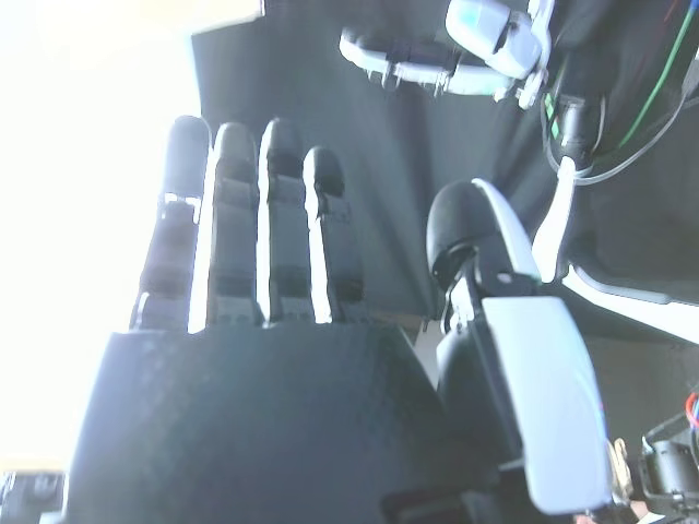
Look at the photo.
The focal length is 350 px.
### dist the surface at 587,274 to the surface at 680,320?
A: 0.03 m
B: 0.15 m
C: 0.07 m
B

### From the camera, how far is the surface at 587,274?
A: 0.25 m
B: 0.54 m
C: 1.14 m
D: 0.12 m
B

### So which is further, the surface at 36,490 or the surface at 680,320?
A: the surface at 36,490
B: the surface at 680,320
B

### What depth would a depth sensor at the camera report for the surface at 31,479?
A: 0.30 m
B: 0.80 m
C: 0.49 m
A

### I want to know how far the surface at 36,490 is from the surface at 31,479. I need it in m.
0.01 m

